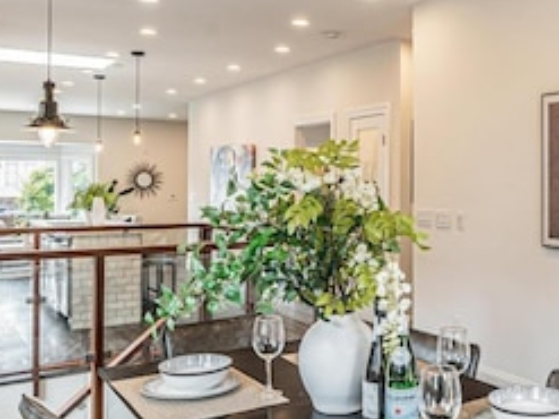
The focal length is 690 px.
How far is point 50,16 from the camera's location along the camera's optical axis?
6309 mm

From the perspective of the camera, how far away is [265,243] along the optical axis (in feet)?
5.86

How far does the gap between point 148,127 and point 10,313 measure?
9300 mm

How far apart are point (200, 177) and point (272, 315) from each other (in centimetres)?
954

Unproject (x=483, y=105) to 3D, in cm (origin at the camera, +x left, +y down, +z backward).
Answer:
(-139, -71, -450)

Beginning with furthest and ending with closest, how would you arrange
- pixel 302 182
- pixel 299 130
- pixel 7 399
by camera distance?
pixel 299 130
pixel 7 399
pixel 302 182

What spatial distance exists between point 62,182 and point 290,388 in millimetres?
13694

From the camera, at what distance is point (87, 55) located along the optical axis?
830cm

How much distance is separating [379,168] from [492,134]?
2053 mm

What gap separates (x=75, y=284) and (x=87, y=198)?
489cm

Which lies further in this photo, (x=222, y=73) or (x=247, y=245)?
(x=222, y=73)

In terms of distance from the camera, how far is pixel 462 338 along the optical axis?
169 cm

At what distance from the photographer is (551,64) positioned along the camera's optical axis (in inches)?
155

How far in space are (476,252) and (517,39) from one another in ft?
4.76

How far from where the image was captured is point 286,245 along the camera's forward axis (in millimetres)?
1774

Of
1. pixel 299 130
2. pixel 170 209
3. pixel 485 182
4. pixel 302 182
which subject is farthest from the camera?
pixel 170 209

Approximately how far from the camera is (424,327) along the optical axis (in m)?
5.08

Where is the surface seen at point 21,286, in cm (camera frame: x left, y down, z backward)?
(191, 58, -584)

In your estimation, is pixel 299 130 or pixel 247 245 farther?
pixel 299 130

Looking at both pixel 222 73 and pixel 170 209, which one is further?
pixel 170 209

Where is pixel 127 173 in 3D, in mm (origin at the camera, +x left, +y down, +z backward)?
(2872, -745, -14618)

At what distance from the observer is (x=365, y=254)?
1.71m

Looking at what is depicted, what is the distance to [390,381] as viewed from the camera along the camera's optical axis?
1.66 m
